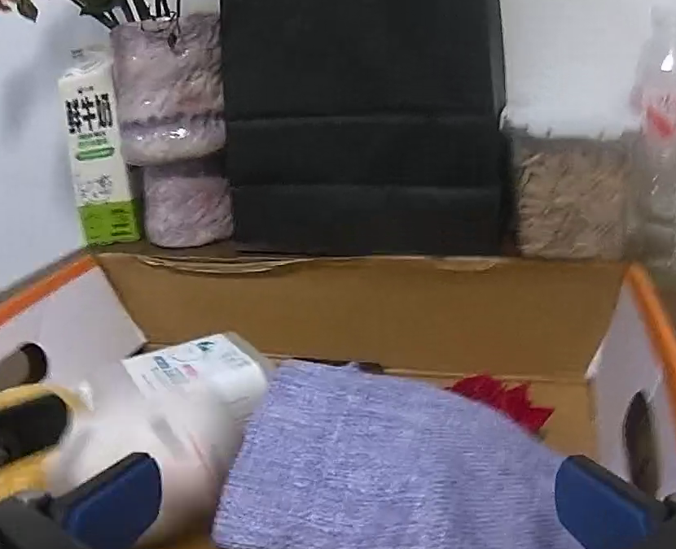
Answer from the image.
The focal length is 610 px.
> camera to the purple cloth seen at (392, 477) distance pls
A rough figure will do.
It's about 18 cm away.
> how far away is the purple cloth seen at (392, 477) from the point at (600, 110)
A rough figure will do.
They're about 49 cm apart.
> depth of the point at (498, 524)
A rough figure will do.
It's about 17 cm away.
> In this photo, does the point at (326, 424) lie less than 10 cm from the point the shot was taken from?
no
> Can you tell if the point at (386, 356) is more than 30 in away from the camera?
no
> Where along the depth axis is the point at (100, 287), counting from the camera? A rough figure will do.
The depth is 37 cm.
